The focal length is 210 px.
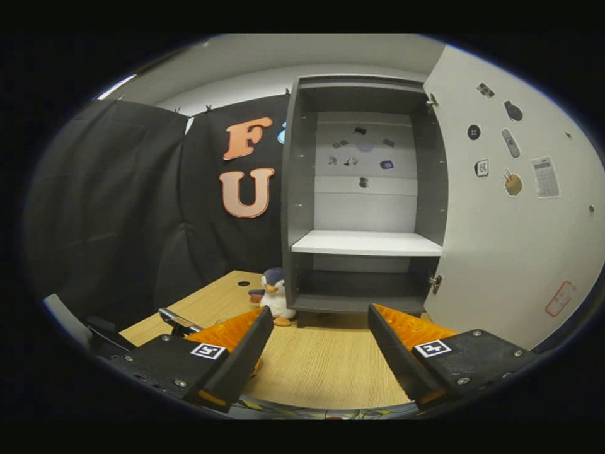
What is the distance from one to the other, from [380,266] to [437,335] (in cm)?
72.9

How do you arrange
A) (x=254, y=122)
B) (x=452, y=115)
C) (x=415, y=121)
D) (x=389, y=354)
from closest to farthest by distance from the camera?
1. (x=389, y=354)
2. (x=452, y=115)
3. (x=415, y=121)
4. (x=254, y=122)

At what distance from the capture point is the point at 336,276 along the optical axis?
736mm

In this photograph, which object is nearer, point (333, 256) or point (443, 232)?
point (443, 232)

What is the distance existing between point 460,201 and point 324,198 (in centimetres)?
47.8

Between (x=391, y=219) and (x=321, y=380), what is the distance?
618 mm

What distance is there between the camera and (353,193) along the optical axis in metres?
0.701

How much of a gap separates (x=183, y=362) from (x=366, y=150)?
78.5cm

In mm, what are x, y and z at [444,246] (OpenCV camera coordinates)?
(325, 50, 378)

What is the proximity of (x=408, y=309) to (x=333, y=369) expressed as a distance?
28.6cm

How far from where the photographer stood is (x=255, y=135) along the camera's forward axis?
36.81 inches

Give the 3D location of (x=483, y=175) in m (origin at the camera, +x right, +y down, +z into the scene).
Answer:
(0.292, -0.100, 0.220)

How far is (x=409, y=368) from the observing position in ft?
0.188

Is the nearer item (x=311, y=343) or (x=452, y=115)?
(x=452, y=115)

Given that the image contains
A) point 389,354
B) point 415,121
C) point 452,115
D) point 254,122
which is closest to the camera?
point 389,354

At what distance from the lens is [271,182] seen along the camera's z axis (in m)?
0.951

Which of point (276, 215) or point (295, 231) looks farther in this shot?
point (276, 215)

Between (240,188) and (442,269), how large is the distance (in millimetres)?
955

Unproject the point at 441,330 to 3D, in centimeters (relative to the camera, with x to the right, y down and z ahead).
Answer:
(7.8, 6.7, 8.0)

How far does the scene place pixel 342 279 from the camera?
711mm

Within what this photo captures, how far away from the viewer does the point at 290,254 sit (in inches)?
18.83

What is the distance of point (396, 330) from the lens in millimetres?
96

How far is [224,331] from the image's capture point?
0.323 ft
